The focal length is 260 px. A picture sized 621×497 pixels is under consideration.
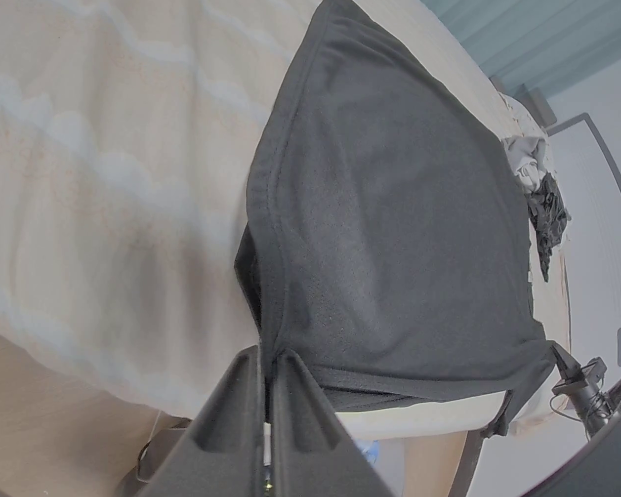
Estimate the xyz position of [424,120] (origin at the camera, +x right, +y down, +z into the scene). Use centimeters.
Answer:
(13.6, -14.3, 27.0)

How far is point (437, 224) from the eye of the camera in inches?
8.87

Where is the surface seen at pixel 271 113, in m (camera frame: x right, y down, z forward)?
(-0.022, -0.084, 0.146)

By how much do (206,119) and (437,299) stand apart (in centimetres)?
20.9

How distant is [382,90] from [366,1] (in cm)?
29.2

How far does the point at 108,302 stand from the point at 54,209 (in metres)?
0.044

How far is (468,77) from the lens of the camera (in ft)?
2.164

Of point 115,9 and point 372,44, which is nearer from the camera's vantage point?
point 115,9

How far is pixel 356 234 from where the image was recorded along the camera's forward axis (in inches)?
6.27

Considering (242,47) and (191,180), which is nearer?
(191,180)

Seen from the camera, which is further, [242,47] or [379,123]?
[379,123]

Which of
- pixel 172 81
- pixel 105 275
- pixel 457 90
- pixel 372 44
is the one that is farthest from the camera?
pixel 457 90

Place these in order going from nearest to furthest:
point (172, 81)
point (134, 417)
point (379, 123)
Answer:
point (172, 81), point (379, 123), point (134, 417)

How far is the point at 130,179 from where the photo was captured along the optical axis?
9.0 cm

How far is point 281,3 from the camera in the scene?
0.185 metres

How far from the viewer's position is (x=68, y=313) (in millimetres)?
72

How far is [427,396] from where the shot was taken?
185mm

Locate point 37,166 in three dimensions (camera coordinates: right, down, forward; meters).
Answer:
(-0.109, -0.031, 0.064)

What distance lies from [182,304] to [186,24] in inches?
6.88

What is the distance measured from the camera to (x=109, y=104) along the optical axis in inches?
3.38

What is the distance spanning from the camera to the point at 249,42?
15.0 cm

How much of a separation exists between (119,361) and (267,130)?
0.141 metres

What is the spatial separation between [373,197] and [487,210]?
239mm
